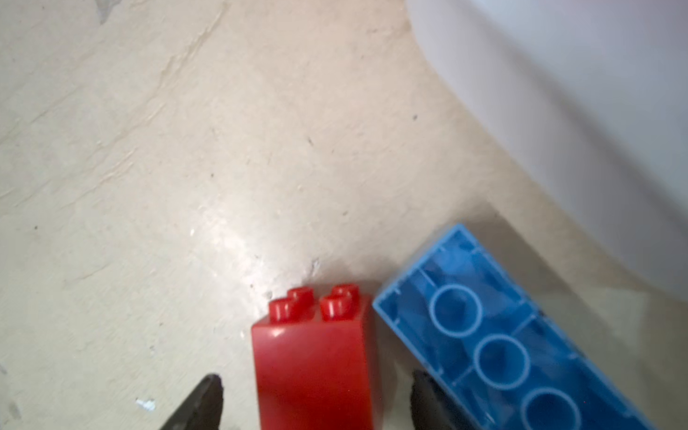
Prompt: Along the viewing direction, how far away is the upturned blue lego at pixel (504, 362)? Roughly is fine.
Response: approx. 0.08 m

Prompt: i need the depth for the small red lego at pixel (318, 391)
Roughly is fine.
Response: approx. 0.08 m

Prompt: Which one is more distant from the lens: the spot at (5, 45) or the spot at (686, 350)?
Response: the spot at (5, 45)

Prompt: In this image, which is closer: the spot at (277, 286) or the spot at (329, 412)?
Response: the spot at (329, 412)

